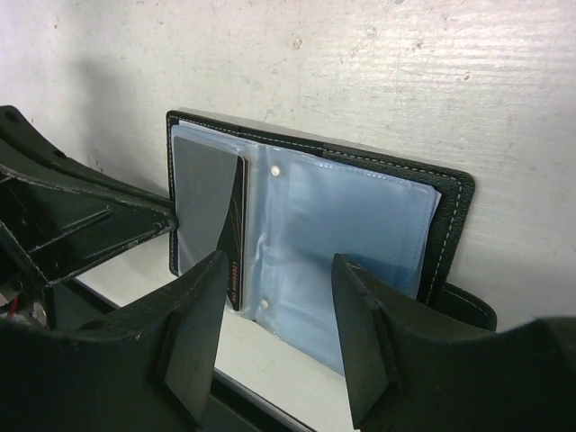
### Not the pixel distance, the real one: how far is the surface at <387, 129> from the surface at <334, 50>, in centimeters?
3.8 centimeters

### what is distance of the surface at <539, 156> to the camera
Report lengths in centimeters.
10.8 centimeters

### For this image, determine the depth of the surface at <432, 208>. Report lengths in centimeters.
12.4 centimeters

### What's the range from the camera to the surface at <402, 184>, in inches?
5.1 inches

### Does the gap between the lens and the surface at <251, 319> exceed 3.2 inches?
yes

